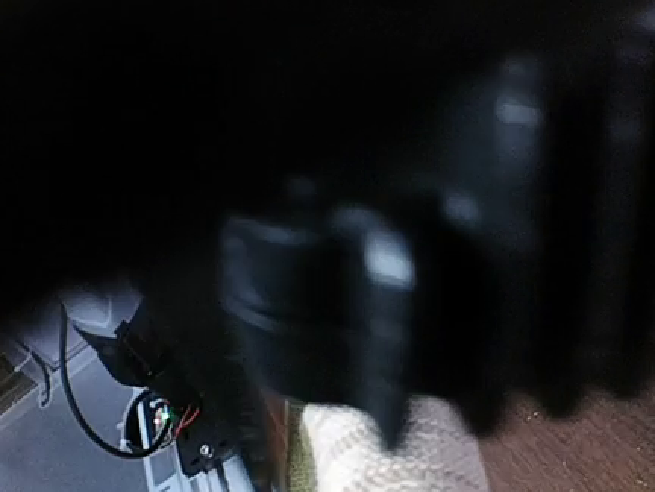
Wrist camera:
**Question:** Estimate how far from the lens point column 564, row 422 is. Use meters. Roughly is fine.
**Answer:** 0.31 meters

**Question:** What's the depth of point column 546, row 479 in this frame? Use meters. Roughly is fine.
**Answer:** 0.29 meters

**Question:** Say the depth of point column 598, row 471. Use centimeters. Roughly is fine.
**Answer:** 28 centimeters

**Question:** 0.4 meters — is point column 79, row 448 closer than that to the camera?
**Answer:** no

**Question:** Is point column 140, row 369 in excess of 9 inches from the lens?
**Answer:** yes

